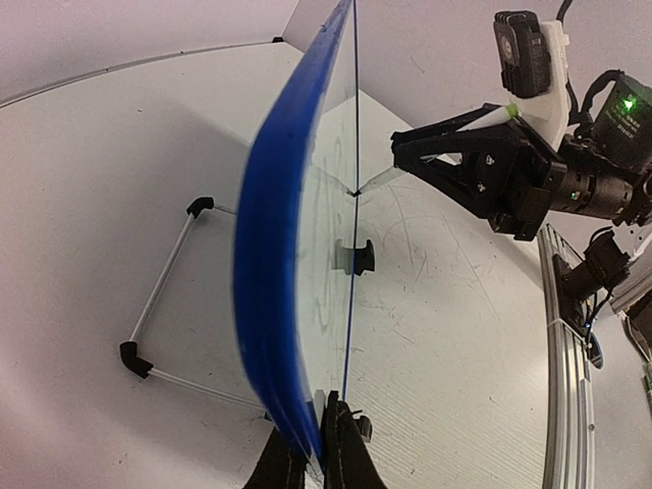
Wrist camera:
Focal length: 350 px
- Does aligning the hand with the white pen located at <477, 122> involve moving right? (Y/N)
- Y.
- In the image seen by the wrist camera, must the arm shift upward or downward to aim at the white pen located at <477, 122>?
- I'd say up.
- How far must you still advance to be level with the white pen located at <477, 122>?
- Looks like 6.3 inches.
